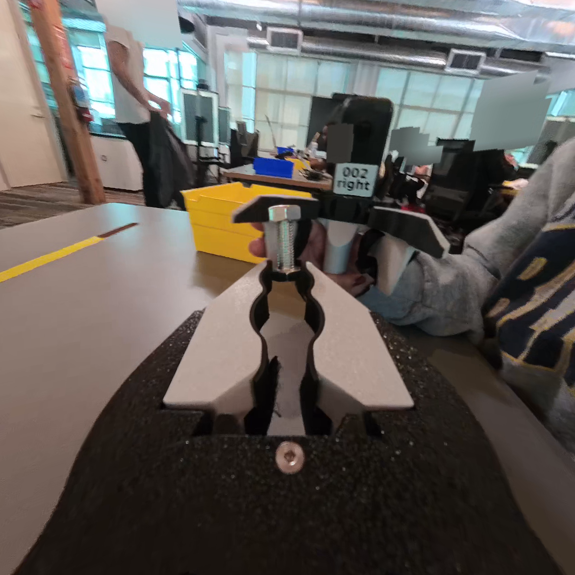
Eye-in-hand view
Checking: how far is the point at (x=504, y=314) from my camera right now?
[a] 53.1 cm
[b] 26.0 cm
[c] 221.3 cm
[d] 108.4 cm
b
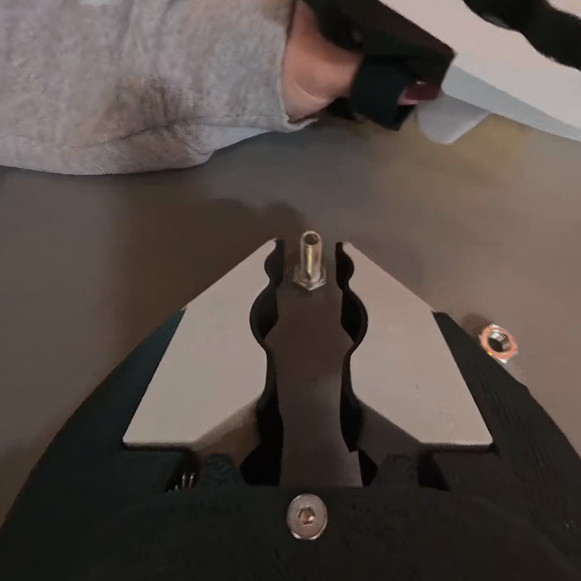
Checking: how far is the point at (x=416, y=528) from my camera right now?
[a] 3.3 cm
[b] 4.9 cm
b
